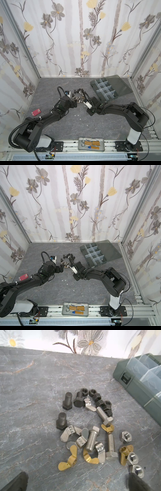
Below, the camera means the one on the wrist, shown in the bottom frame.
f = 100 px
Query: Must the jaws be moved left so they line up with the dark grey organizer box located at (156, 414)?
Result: No.
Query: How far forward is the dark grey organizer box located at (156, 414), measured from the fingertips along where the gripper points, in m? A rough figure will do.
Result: 0.19
